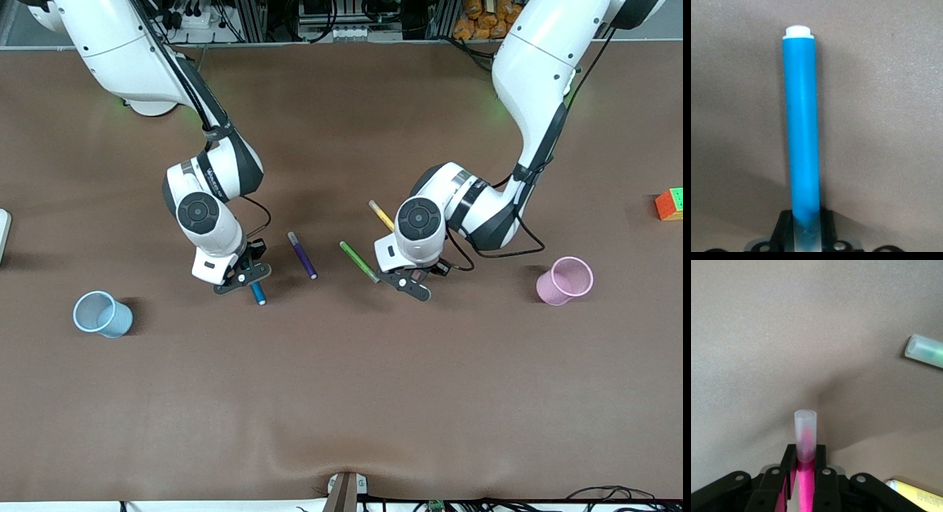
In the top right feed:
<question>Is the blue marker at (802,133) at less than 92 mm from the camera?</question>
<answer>No</answer>
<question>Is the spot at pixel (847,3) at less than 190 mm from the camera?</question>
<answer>Yes</answer>
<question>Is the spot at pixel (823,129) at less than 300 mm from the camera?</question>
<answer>Yes</answer>
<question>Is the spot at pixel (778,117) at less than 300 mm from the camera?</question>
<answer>Yes</answer>
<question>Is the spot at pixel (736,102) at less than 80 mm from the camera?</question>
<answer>No</answer>
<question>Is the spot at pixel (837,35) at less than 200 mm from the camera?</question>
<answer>Yes</answer>
